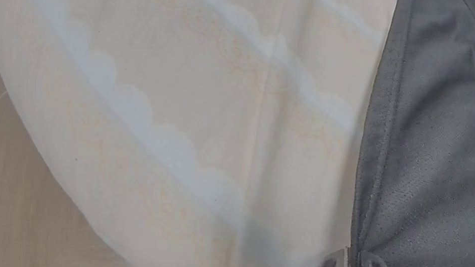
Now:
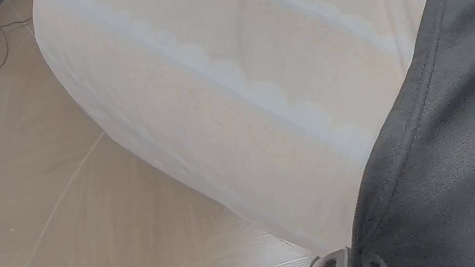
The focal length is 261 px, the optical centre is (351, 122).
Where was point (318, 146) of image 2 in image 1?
[128, 143]
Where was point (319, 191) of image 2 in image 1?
[115, 198]
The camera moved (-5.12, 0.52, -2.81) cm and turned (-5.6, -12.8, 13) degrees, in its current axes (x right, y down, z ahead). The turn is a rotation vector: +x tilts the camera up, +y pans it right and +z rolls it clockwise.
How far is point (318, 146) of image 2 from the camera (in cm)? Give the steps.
Same point in image 1: (128, 143)
Lens distortion: too large to triangulate
Depth by eye ≈ 13.6 cm
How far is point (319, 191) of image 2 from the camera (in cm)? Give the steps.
Same point in image 1: (115, 198)
Lens distortion: too large to triangulate
Depth by eye ≈ 13.2 cm
